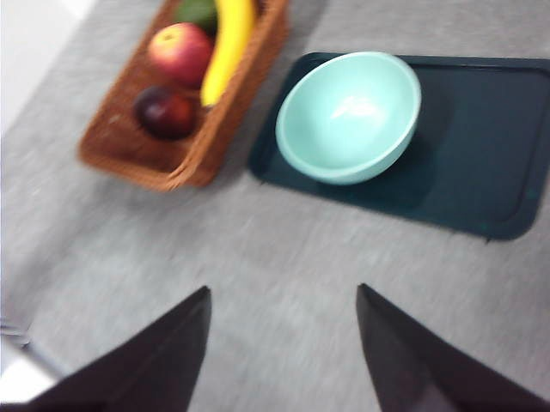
Q: For the slowest grab of the brown wicker basket at pixel 128,153, should the gripper parked at the right or left edge of the picture be used?
A: Right.
Q: In a NumPy image array indexed as img[row, col] with row 0 at the top, is the row index of the dark maroon plum at pixel 165,113 smaller than that of the red apple-like fruit at pixel 181,51?
A: No.
Q: Panning which way, left or right, would be sensible if you want the brown wicker basket at pixel 128,153 centred in the shot?
A: Left.
